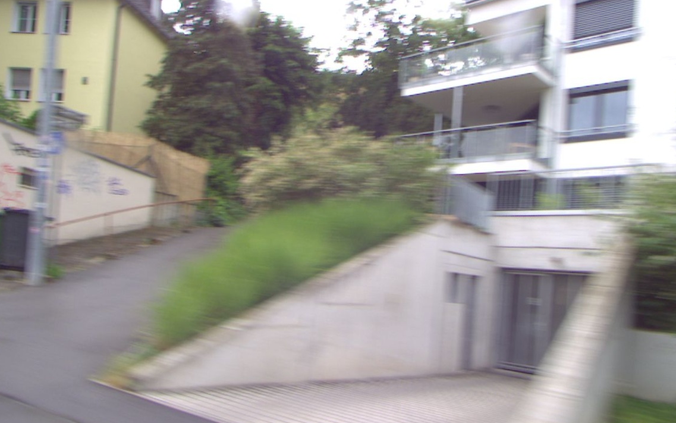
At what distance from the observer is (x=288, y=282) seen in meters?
7.64

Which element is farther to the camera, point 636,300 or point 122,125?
point 122,125

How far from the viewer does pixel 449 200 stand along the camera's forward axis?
1197cm

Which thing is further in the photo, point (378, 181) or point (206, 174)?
point (206, 174)

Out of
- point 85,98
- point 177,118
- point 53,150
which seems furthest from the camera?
point 85,98

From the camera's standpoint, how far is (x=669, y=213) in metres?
8.05

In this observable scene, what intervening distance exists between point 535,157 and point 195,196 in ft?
36.0

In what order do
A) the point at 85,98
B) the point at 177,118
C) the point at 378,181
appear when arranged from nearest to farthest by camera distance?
the point at 378,181 < the point at 177,118 < the point at 85,98

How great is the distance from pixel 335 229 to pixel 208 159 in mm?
12981

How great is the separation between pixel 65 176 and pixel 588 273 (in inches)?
473

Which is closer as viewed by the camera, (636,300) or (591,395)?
(591,395)

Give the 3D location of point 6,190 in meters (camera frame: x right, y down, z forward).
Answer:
(-6.79, -0.40, 12.34)

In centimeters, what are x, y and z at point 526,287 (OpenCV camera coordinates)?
(440, 170, 1345)

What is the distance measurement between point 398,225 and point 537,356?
5343 millimetres

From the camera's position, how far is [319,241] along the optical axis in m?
8.93

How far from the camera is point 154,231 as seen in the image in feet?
47.8

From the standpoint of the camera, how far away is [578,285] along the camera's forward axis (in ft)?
41.4

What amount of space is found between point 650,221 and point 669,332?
154 cm

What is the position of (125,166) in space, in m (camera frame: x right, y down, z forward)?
(-6.53, -1.30, 18.49)

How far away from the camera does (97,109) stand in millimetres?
25247

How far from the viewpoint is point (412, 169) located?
1147 centimetres

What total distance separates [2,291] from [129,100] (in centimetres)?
1934

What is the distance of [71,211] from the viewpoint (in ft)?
46.7
